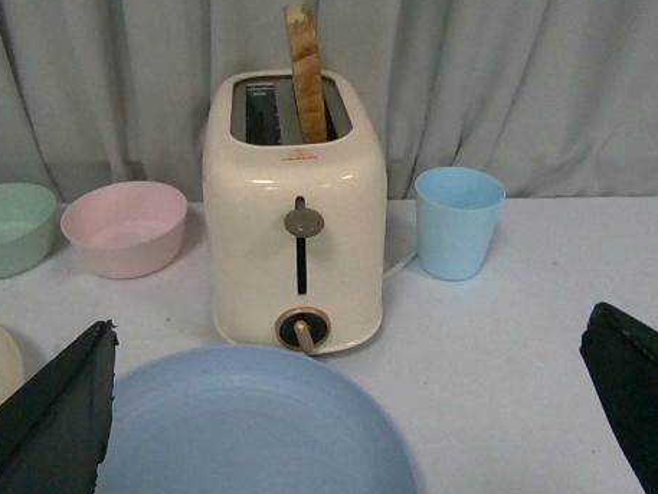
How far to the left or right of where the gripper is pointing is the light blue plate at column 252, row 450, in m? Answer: 0.026 to the left
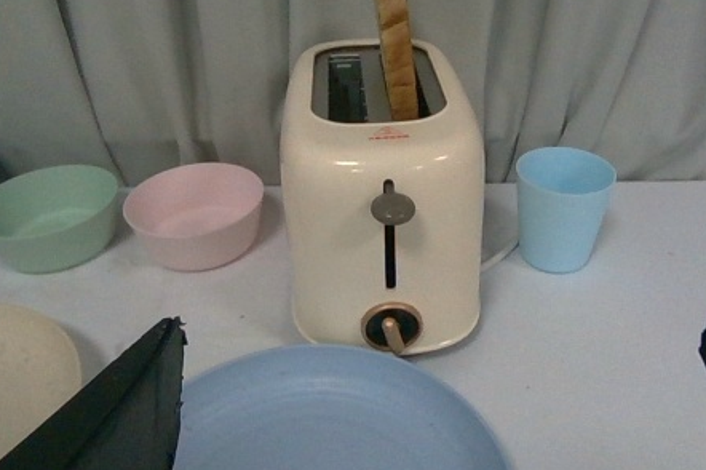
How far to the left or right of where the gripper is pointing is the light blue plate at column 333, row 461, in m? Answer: 0.028 to the left
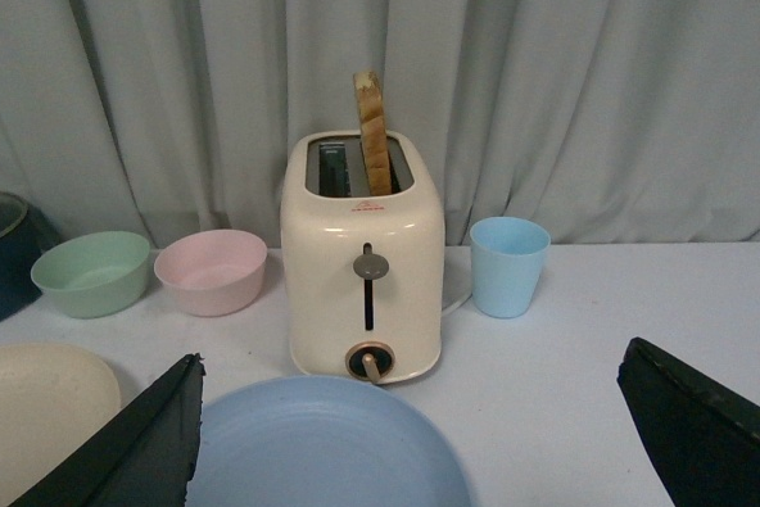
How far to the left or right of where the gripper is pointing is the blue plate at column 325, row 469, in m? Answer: 0.026 to the left
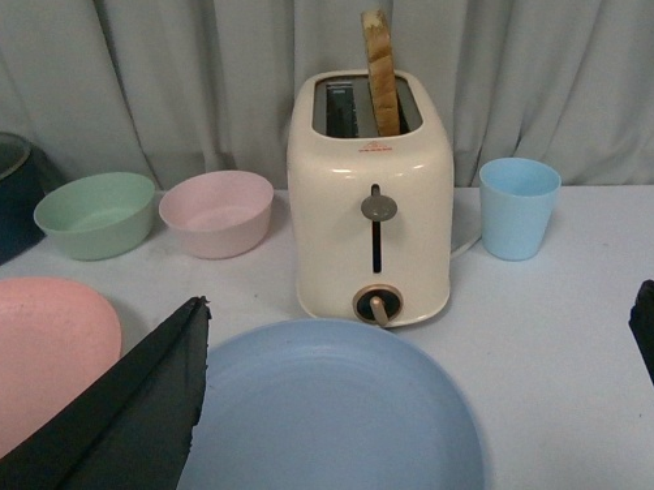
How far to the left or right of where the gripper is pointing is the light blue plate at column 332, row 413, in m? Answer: 0.026 to the left
